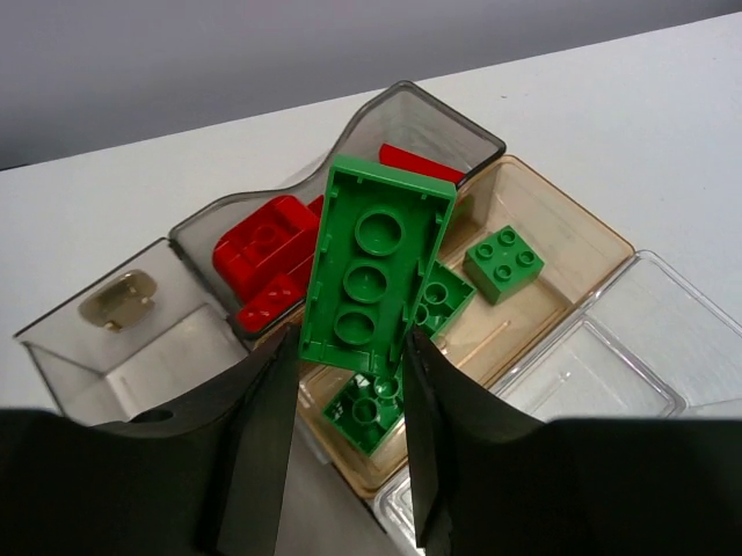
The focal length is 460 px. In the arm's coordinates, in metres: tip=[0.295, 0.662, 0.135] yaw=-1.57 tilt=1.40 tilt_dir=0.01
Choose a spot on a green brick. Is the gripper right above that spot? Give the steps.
Green brick: pixel (366, 408)
Spot straight below the gripper: (352, 335)
Error right in the picture ≈ 0.001 m
Error up in the picture ≈ -0.003 m
Picture right, in the arm's axes = (cos(yaw), sin(yaw)) = (cos(-1.57), sin(-1.57)) = (0.001, -1.000)
Picture up, in the arm's axes = (-sin(yaw), cos(yaw)) = (1.000, 0.001)
Move = error right × picture right + error up × picture up = 0.001 × (0.001, -1.000) + (-0.003) × (1.000, 0.001) = (-0.003, -0.001) m
Goal = tip + move = (0.295, 0.662) + (-0.003, -0.001) = (0.292, 0.661) m
Distance to move = √((-0.003)² + (-0.001)²) = 0.003 m
Lined up (within 0.02 m)? 0.003 < 0.02, so yes
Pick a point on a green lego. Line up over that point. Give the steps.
Green lego: pixel (501, 265)
Spot straight below the gripper: (352, 335)
Error right in the picture ≈ 0.074 m
Error up in the picture ≈ 0.072 m
Picture right, in the arm's axes = (cos(yaw), sin(yaw)) = (cos(-1.57), sin(-1.57)) = (0.001, -1.000)
Picture up, in the arm's axes = (-sin(yaw), cos(yaw)) = (1.000, 0.001)
Move = error right × picture right + error up × picture up = 0.074 × (0.001, -1.000) + 0.072 × (1.000, 0.001) = (0.072, -0.074) m
Goal = tip + move = (0.295, 0.662) + (0.072, -0.074) = (0.367, 0.588) m
Distance to move = √(0.072² + (-0.074)²) = 0.103 m
Already lined up (within 0.02 m)? 0.103 ≥ 0.02, so no
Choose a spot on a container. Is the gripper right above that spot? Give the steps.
Container: pixel (151, 330)
Spot straight below the gripper: (352, 335)
Error right in the picture ≈ -0.125 m
Error up in the picture ≈ 0.045 m
Picture right, in the arm's axes = (cos(yaw), sin(yaw)) = (cos(-1.57), sin(-1.57)) = (0.001, -1.000)
Picture up, in the arm's axes = (-sin(yaw), cos(yaw)) = (1.000, 0.001)
Move = error right × picture right + error up × picture up = -0.125 × (0.001, -1.000) + 0.045 × (1.000, 0.001) = (0.045, 0.125) m
Goal = tip + move = (0.295, 0.662) + (0.045, 0.125) = (0.340, 0.787) m
Distance to move = √(0.045² + 0.125²) = 0.133 m
Lined up (within 0.02 m)? 0.133 ≥ 0.02, so no
